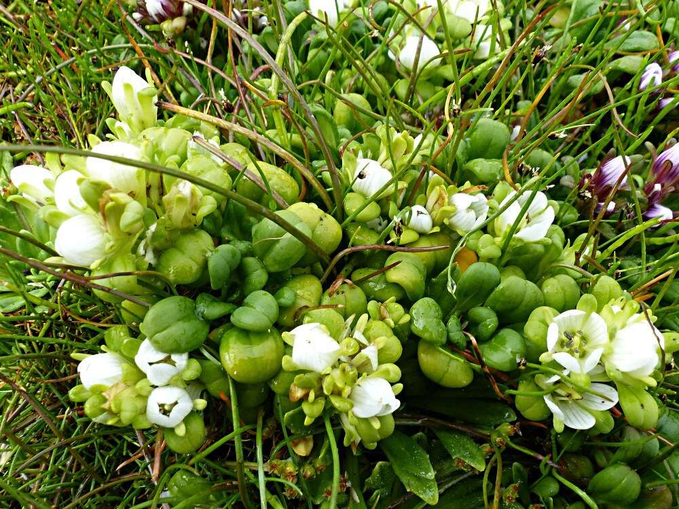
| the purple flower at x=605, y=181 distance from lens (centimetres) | 17.1 |
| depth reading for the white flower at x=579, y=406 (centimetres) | 14.0 |
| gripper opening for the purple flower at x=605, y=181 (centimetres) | 0.7 |
